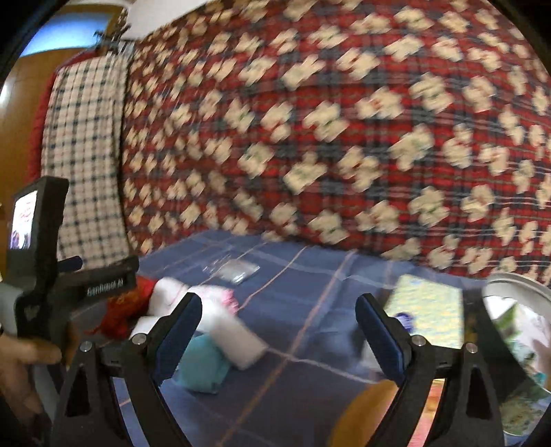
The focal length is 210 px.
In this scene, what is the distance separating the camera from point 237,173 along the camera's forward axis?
0.45 m

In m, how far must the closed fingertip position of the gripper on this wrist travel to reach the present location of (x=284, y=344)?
0.11

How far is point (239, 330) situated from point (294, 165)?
0.31 meters

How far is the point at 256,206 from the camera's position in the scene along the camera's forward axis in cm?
47.2

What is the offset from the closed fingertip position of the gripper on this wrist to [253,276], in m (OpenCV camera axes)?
(-0.042, 0.028, 0.210)

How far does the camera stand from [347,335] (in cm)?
21.2

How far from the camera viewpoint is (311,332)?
22.0 cm

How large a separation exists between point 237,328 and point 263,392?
65mm

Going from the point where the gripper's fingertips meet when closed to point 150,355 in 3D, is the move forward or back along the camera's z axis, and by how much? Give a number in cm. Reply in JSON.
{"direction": "back", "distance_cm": 7.0}

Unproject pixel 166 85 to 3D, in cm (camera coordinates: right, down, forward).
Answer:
(-35.2, -47.7, 47.0)

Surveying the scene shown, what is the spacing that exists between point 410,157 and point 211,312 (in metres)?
0.37

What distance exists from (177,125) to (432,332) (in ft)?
2.15

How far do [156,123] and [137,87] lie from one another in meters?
0.24

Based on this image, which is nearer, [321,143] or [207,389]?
[207,389]

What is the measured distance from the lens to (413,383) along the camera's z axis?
0.04m

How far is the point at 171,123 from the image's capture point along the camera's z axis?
49.0 cm

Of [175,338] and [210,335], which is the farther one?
[210,335]

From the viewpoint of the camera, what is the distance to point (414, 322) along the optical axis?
15.5 cm

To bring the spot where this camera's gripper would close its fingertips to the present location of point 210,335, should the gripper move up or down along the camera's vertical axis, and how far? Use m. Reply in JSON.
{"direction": "down", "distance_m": 0.059}

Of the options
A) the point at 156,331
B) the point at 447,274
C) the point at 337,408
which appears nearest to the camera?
the point at 156,331

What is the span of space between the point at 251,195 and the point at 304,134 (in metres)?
0.18

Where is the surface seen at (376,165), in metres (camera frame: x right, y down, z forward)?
(0.169, -0.122, 0.320)

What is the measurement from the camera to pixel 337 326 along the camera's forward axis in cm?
22.8

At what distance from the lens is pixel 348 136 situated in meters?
0.32

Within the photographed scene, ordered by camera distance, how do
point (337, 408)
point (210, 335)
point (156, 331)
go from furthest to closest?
1. point (210, 335)
2. point (337, 408)
3. point (156, 331)

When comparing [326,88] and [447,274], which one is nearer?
[326,88]

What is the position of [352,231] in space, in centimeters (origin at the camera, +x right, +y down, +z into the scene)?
(14.3, -1.1, 38.9)
